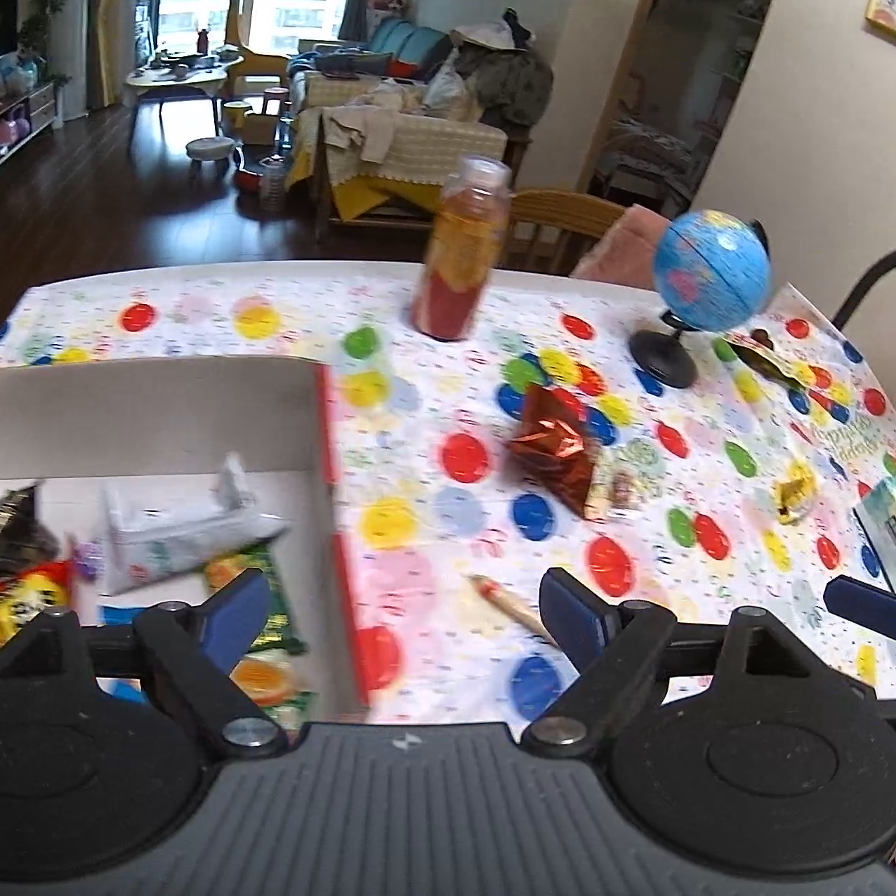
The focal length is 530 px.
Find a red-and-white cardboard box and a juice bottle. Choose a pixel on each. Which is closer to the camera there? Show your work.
Red-and-white cardboard box: pixel (144, 411), depth ≈ 31.7 cm
Juice bottle: pixel (463, 253), depth ≈ 45.4 cm
Depths: 31.7 < 45.4
Answer: red-and-white cardboard box
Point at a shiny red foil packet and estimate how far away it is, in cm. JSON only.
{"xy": [555, 449], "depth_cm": 38.4}
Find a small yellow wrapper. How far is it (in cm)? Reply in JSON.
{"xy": [793, 491], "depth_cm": 44.6}
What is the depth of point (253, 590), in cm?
12.3
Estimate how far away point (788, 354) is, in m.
0.661
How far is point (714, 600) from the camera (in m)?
0.374
